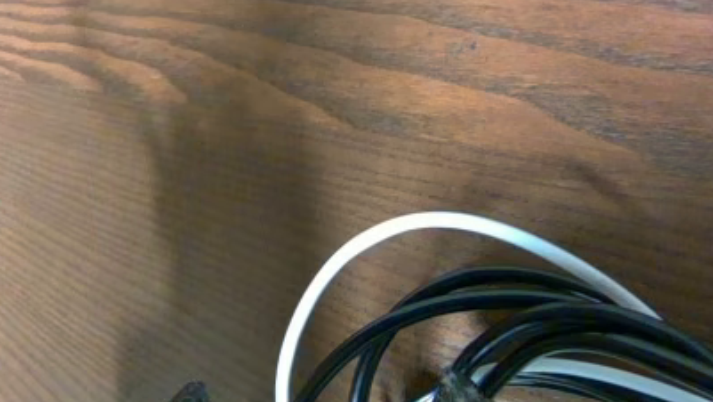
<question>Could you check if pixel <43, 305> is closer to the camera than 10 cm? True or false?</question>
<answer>false</answer>
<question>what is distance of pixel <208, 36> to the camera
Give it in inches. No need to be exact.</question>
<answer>Roughly 9 in from the viewpoint.</answer>
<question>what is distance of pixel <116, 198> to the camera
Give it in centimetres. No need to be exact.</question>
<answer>I'd say 23 cm.</answer>
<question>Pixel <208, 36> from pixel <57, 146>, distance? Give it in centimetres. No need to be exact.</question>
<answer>I'd say 10 cm.</answer>
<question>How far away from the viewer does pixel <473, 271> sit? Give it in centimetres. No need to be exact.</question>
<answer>It's roughly 15 cm from the lens.</answer>
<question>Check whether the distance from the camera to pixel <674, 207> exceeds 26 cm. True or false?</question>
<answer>false</answer>
